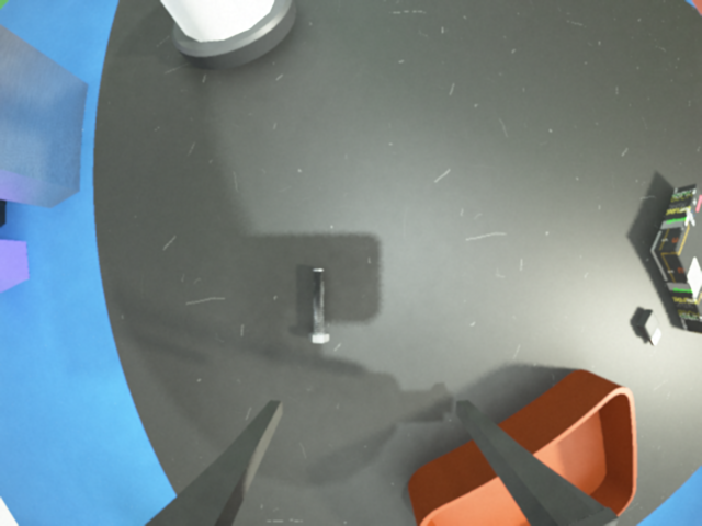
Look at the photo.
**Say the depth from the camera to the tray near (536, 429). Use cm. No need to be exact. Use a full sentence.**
Seen from the camera, the tray near (536, 429) lies at a depth of 14 cm.

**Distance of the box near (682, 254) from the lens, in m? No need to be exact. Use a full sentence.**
The box near (682, 254) has a depth from the camera of 0.14 m.

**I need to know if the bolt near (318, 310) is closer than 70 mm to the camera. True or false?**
false

